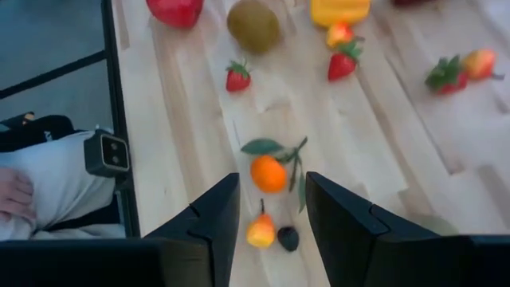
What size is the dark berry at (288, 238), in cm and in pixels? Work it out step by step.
Real size ≈ 2.5 cm
Edges: (288, 226), (288, 251)
Apparent size = 251 - 226 = 25 px
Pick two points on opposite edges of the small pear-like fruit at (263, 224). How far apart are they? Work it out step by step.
Real size ≈ 2.5 cm
Edges: (254, 220), (275, 231)
Apparent size = √((275 - 254)² + (231 - 220)²) = 24 px
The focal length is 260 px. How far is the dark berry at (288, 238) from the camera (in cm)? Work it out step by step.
Distance from the camera = focal length · real size / apparent size = 260 · 2.5 / 25 = 26.0 cm
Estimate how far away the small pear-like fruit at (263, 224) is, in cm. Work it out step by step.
Distance from the camera = focal length · real size / apparent size = 260 · 2.5 / 24 = 27.1 cm
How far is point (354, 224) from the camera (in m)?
0.066
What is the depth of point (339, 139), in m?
0.308
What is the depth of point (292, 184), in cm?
30.2
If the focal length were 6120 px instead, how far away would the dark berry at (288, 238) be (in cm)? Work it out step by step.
Distance from the camera = focal length · real size / apparent size = 6120 · 2.5 / 25 = 612.0 cm
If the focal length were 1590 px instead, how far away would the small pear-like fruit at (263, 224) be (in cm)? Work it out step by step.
Distance from the camera = focal length · real size / apparent size = 1590 · 2.5 / 24 = 165.6 cm
